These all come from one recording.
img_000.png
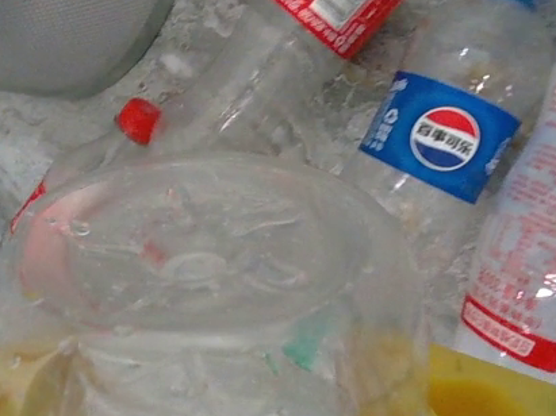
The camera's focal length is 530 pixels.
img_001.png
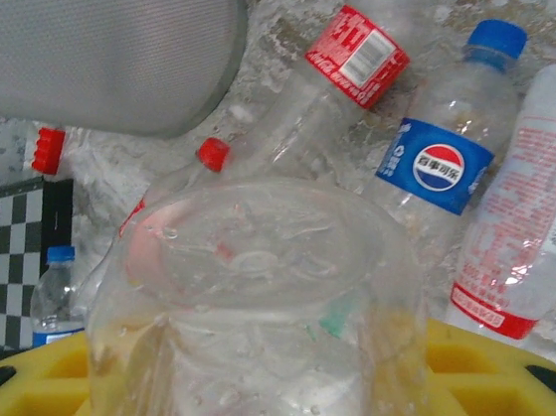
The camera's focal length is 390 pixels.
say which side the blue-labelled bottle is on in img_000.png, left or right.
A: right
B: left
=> A
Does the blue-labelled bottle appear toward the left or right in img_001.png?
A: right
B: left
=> A
